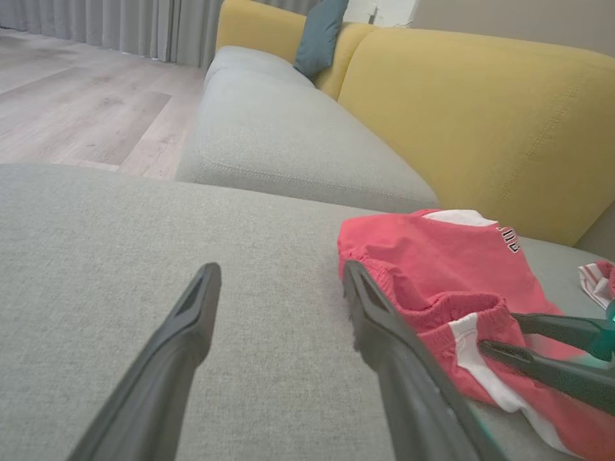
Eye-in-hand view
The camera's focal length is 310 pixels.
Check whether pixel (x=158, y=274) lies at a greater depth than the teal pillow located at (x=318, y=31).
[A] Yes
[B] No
B

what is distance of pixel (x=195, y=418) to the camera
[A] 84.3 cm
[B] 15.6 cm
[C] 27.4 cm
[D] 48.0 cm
B

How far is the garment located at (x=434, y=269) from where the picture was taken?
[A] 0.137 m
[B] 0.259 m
B

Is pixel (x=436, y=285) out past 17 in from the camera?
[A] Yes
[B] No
B

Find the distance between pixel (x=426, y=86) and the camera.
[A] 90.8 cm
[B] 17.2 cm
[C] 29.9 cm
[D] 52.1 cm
A

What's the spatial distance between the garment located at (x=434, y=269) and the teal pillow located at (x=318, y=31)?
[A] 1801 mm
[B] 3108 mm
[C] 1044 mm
A

